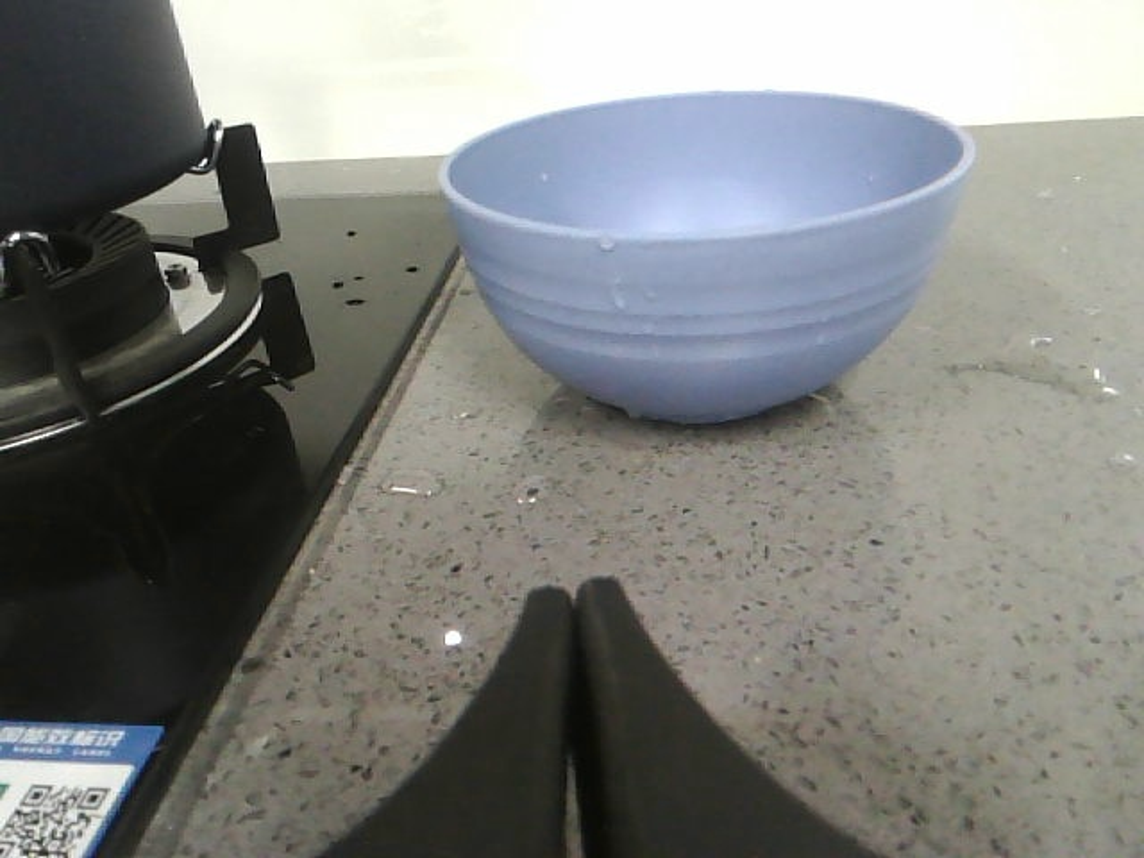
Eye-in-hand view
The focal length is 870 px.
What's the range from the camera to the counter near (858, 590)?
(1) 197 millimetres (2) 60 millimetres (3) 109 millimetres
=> 1
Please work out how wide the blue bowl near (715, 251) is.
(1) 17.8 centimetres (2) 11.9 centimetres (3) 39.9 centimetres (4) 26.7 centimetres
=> 2
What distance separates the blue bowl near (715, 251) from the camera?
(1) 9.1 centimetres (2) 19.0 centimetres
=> 2
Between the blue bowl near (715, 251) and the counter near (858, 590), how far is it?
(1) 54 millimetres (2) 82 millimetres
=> 2
